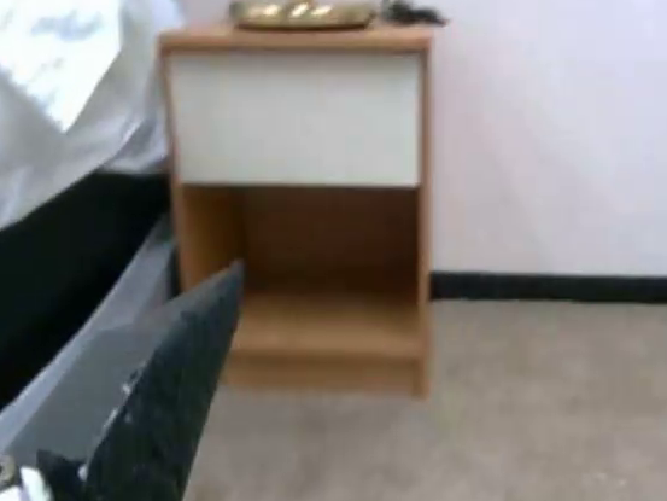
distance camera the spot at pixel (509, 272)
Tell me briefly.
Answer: From where the picture was taken, the spot at pixel (509, 272) is about 122.3 cm away.
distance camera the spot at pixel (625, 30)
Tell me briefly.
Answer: From where the picture was taken, the spot at pixel (625, 30) is about 108.3 cm away.
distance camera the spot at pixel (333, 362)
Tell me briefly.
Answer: From where the picture was taken, the spot at pixel (333, 362) is about 99.2 cm away.
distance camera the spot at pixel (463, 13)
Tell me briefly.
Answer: From where the picture was taken, the spot at pixel (463, 13) is about 113.8 cm away.
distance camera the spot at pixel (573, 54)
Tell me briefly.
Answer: From where the picture was taken, the spot at pixel (573, 54) is about 111.1 cm away.
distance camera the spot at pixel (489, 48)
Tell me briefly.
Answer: From where the picture was taken, the spot at pixel (489, 48) is about 114.1 cm away.
